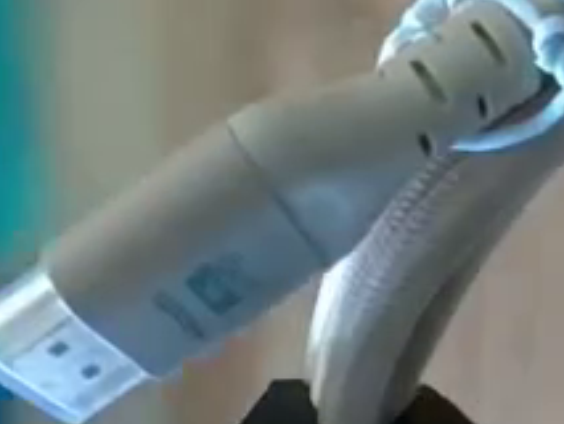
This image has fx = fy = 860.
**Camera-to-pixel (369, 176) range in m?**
0.074

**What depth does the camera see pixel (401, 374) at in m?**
0.087

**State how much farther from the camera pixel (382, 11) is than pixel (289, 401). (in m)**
0.137

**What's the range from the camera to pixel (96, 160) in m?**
0.272

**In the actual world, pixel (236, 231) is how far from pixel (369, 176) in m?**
0.012

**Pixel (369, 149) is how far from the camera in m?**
0.074

